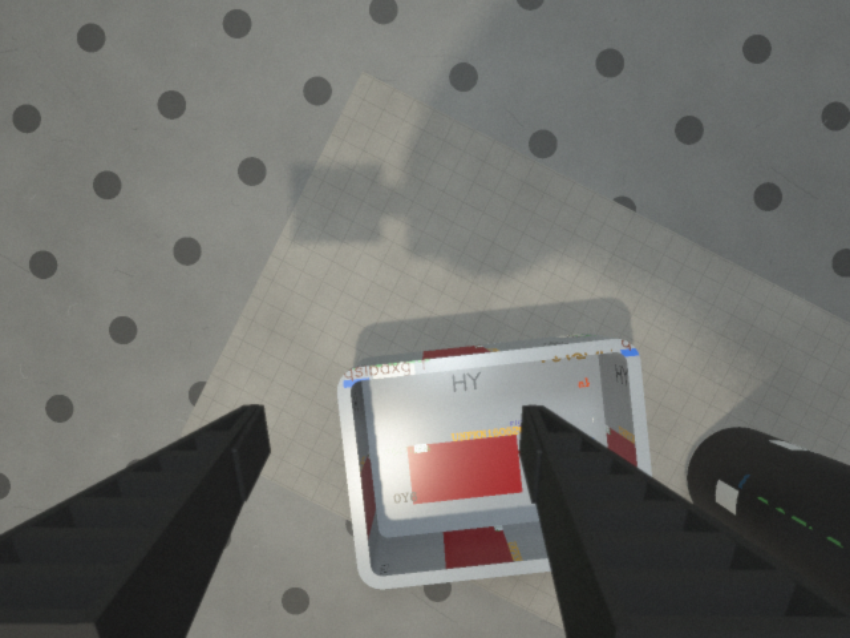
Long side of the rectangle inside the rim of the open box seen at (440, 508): 12.3cm
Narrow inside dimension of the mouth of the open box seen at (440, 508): 8.8cm
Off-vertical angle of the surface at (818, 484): 0 deg
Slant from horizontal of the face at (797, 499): 90 deg
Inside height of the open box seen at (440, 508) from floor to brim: 3.7cm
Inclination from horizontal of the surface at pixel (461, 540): 90 deg
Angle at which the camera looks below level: 88 deg
